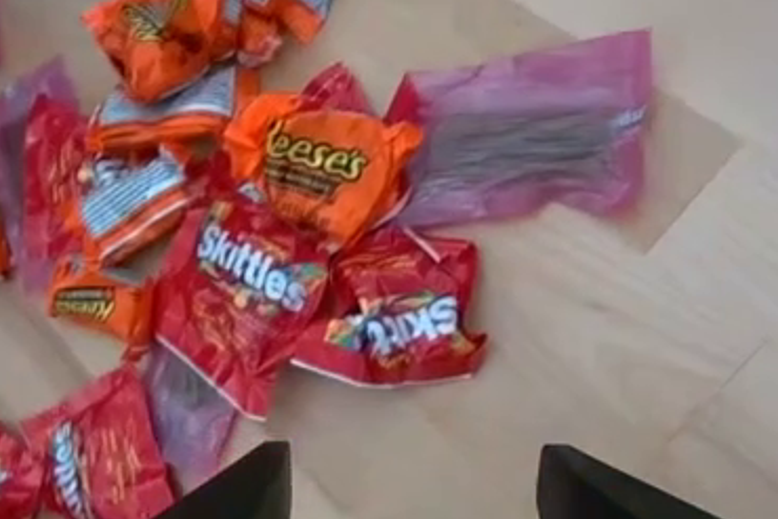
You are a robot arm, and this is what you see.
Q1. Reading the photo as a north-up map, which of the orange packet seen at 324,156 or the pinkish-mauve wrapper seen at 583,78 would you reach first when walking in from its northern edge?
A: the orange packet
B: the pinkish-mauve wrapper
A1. B: the pinkish-mauve wrapper

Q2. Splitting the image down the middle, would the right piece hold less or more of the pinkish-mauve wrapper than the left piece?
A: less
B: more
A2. B: more

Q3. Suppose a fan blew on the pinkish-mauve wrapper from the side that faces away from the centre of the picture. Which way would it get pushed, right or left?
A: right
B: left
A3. B: left

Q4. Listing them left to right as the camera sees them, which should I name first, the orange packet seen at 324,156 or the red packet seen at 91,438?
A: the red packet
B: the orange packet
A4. A: the red packet

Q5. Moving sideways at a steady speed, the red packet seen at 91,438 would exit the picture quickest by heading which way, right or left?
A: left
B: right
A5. A: left

